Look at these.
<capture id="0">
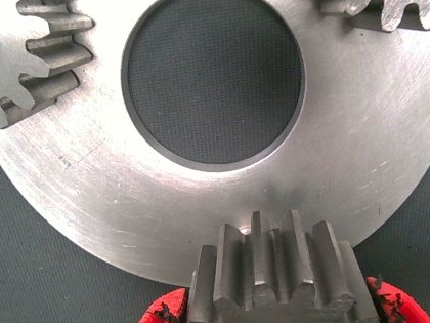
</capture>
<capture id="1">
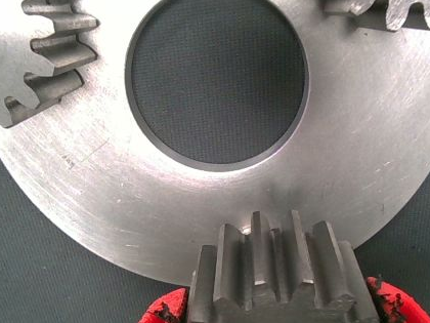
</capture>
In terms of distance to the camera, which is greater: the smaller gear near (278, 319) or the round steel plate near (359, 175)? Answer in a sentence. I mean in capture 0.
That's the round steel plate.

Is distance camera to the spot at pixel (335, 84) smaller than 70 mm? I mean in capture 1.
no

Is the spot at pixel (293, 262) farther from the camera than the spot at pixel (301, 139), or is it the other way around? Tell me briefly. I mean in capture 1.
Probably the spot at pixel (301, 139).

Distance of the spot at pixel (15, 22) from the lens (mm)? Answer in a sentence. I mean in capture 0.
It's 82 mm away.

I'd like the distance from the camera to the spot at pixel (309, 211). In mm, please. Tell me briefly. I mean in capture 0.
Maybe 122 mm.

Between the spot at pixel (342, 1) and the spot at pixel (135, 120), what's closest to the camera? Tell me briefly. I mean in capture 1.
The spot at pixel (342, 1), by the look of it.

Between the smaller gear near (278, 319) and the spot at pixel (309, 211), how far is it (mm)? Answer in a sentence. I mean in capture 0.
The distance is about 54 mm.

